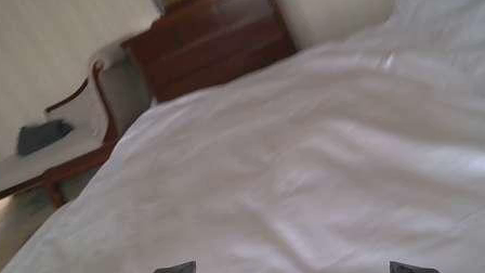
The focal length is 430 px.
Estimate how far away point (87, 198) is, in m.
1.158
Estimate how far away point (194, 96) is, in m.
1.650
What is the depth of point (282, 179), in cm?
77.2
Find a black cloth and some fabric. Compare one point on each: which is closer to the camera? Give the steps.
Black cloth: pixel (34, 137), depth ≈ 361.1 cm
Fabric: pixel (447, 140), depth ≈ 64.5 cm
Compare the depths: 64.5 < 361.1
Closer: fabric
